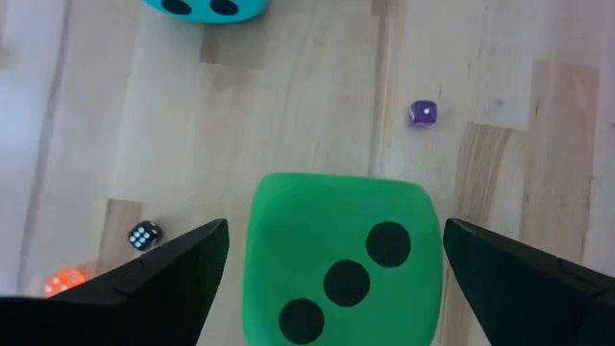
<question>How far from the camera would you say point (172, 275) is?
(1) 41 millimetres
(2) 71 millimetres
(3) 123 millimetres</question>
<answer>(2)</answer>
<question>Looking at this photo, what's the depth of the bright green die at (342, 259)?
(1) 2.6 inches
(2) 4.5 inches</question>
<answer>(2)</answer>
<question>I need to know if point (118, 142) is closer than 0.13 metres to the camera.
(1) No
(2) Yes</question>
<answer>(1)</answer>
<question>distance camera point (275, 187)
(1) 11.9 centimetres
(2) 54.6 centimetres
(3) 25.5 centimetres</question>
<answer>(1)</answer>
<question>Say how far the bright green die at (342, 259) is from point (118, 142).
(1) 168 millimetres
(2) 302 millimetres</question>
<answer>(1)</answer>
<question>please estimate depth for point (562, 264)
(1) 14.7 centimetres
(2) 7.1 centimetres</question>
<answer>(2)</answer>
